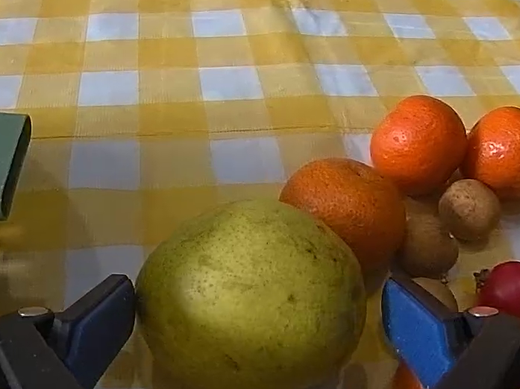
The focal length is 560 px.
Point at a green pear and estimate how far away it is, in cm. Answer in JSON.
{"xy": [251, 302], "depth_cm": 13.6}
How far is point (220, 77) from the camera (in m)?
0.285
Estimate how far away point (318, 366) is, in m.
0.137
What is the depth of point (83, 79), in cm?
27.4
